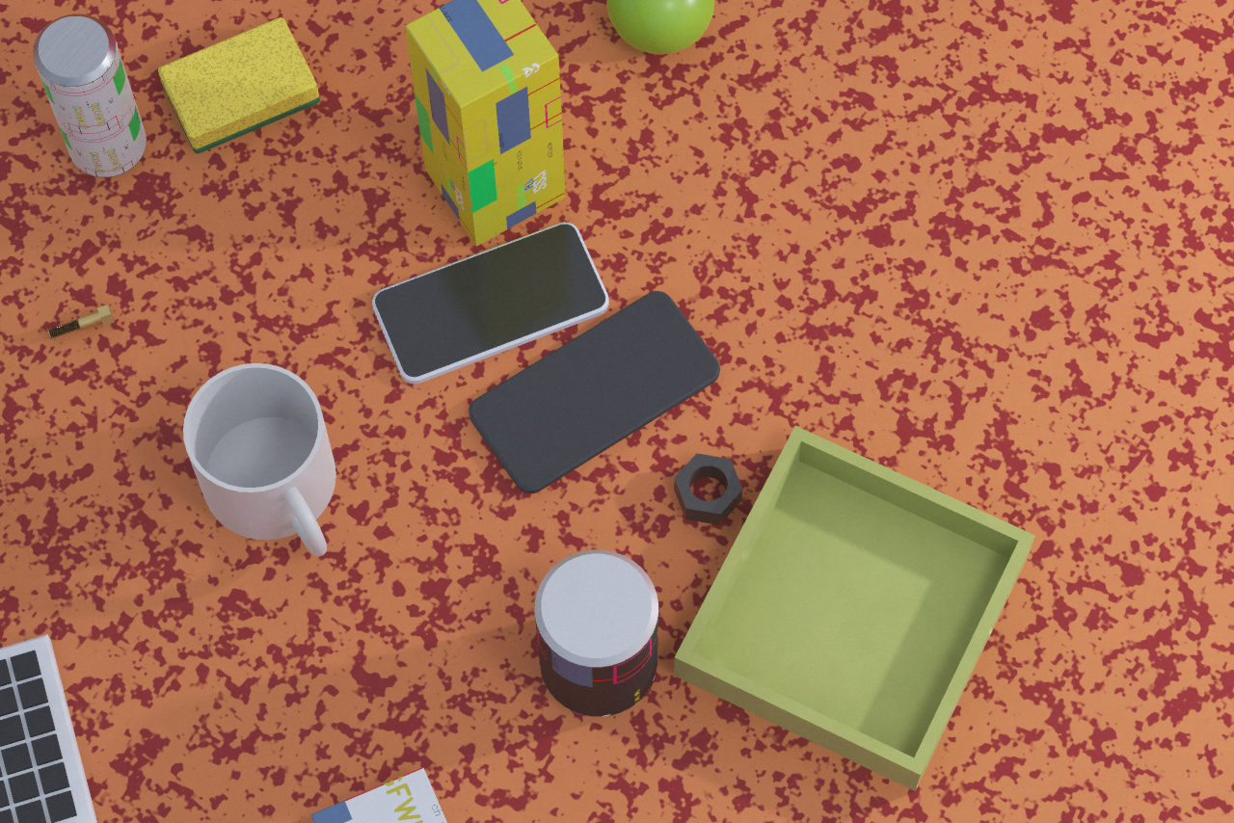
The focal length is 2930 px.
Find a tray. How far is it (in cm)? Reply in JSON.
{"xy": [853, 607], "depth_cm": 185.7}
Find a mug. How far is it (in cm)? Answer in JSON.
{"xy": [261, 453], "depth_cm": 189.9}
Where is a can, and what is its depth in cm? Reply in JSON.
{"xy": [597, 632], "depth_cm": 173.9}
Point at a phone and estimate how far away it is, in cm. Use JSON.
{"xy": [490, 303], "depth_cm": 193.5}
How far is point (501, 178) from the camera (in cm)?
189.6
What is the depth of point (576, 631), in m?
1.739
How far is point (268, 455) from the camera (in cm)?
189.9
